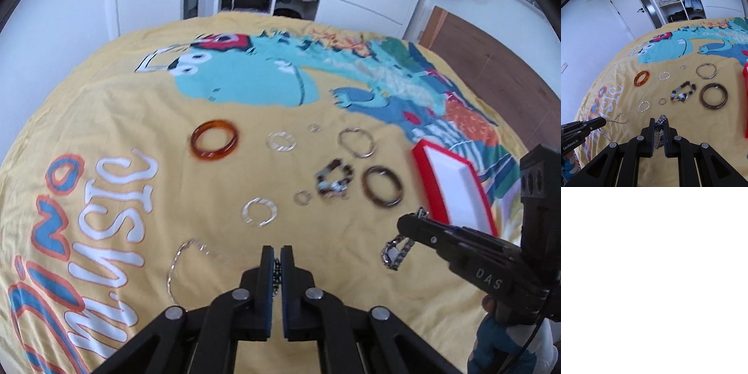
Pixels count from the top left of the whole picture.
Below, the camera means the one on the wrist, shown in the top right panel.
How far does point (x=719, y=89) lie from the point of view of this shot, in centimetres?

Roughly 18.8 cm from the viewpoint.

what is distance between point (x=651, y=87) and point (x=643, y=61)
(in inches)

Somewhere around 8.2 in.

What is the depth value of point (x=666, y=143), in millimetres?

Looks like 71 mm.

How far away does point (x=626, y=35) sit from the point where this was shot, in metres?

It's about 1.899 m away.

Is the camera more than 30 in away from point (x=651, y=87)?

No

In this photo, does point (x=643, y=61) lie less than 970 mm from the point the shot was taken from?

Yes

